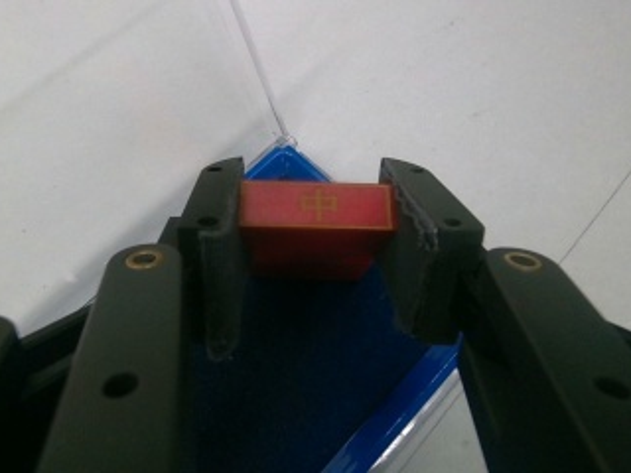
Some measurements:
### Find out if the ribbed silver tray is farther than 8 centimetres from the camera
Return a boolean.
not in frame

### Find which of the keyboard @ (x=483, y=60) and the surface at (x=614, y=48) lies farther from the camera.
not in the image

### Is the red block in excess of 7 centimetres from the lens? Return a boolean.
true

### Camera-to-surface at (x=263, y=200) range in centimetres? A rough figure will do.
10 centimetres

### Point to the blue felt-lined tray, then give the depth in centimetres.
(x=308, y=363), 12 centimetres

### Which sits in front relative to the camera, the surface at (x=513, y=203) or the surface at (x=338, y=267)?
the surface at (x=338, y=267)

